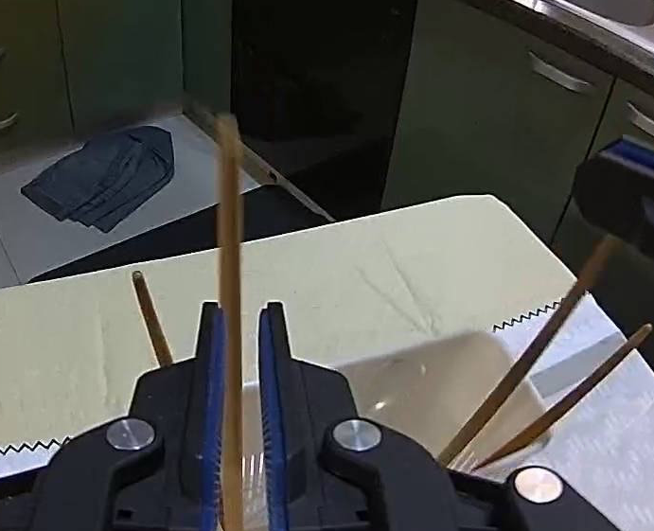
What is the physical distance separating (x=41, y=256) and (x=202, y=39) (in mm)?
804

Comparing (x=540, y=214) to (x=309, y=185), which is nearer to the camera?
(x=540, y=214)

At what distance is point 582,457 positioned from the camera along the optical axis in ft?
1.247

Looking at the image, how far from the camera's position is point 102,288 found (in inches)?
17.40

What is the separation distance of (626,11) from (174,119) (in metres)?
1.478

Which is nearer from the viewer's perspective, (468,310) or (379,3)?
(468,310)

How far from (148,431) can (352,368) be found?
156mm

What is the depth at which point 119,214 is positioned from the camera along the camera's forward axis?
1556mm

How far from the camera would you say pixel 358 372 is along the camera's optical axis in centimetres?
23.3

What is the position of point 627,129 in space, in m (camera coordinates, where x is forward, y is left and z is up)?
(0.786, -0.465, 0.187)

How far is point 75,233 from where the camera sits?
1.477m

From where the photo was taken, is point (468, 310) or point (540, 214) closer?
point (468, 310)

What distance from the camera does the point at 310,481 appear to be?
8.0 centimetres

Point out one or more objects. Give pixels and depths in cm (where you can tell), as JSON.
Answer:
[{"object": "white plastic utensil basket", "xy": [443, 373], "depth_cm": 24.9}, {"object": "wooden chopstick", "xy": [230, 278]}, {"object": "grey rag", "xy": [102, 174], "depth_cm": 165.9}, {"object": "sink counter", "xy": [623, 23]}]

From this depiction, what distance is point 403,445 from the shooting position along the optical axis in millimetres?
84

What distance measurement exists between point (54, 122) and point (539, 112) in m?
1.383

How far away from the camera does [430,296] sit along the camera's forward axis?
478 mm

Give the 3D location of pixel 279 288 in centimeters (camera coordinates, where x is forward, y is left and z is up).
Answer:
(46.7, 3.8, -1.8)
